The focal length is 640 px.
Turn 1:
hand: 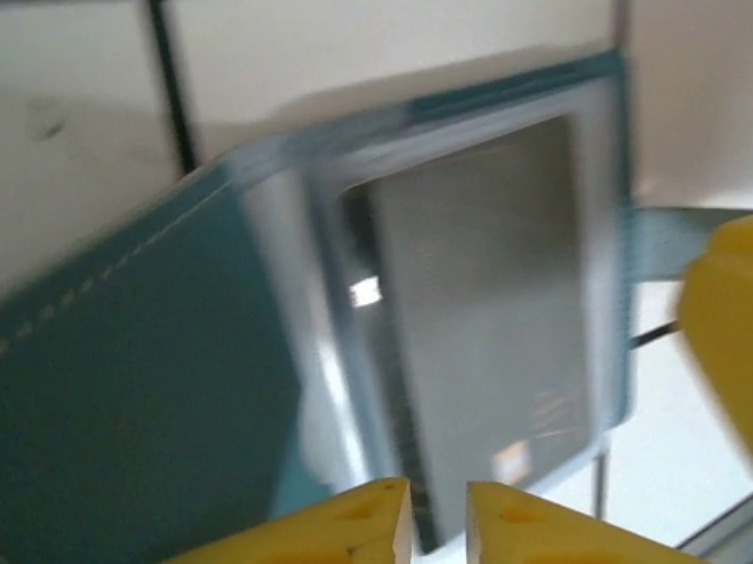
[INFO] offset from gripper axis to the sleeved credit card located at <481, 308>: Right 0.009m, up 0.007m.
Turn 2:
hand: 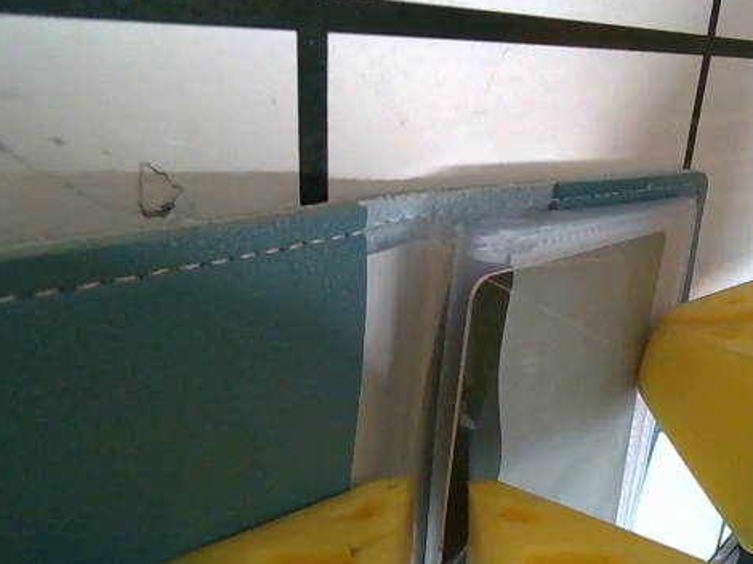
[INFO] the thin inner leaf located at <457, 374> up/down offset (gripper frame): Up 0.021m.
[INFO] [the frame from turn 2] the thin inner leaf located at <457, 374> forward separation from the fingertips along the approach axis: 0.005m.
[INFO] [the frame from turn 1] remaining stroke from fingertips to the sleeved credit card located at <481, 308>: 0.048m.
